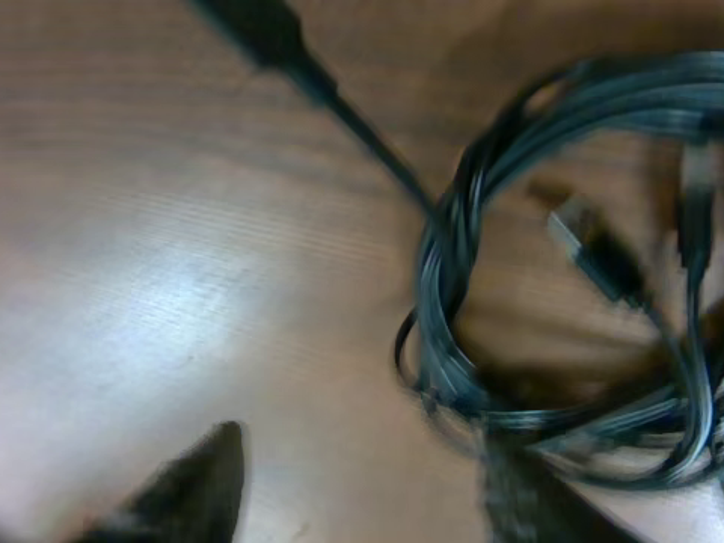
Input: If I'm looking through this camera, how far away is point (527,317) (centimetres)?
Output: about 15.7 centimeters
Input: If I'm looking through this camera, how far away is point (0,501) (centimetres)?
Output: about 39.4 centimeters
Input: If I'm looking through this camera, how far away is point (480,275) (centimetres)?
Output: about 15.9 centimeters
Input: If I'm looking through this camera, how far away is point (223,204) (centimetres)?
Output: about 19.6 centimeters
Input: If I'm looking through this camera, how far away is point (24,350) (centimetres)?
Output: about 30.0 centimeters
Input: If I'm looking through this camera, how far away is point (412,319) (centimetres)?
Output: about 17.5 centimeters
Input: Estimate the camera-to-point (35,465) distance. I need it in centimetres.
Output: about 34.5 centimeters
